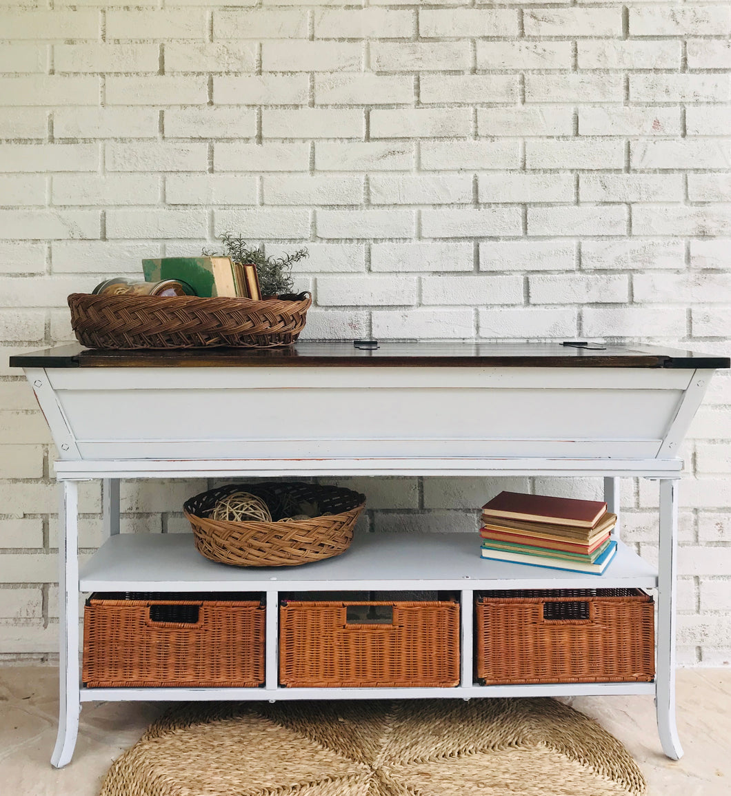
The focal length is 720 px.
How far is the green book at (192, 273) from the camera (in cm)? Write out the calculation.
Edges: (144, 276), (234, 276)
Actual span ≈ 22.0 cm
Span in the image = 234 - 144 = 90 px
Depth = focal length × actual span / span in the image = 720 × 22.0 / 90 = 176.0 cm
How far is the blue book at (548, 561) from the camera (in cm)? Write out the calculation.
Edges: (481, 555), (616, 551)
Actual span ≈ 32.5 cm
Span in the image = √((616 - 481)² + (555 - 551)²) = 135 px
Depth = focal length × actual span / span in the image = 720 × 32.5 / 135 = 173.3 cm
